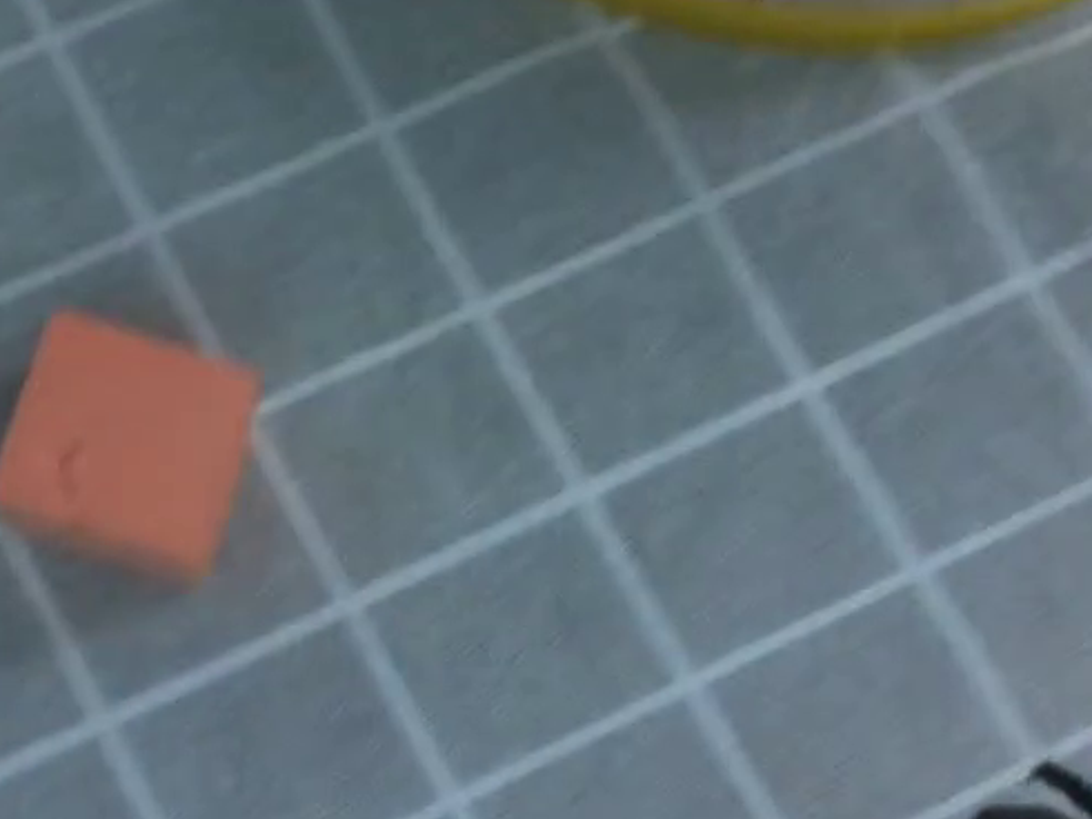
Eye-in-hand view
The real width of the orange cube at (125, 443) is roughly 3.9 cm.
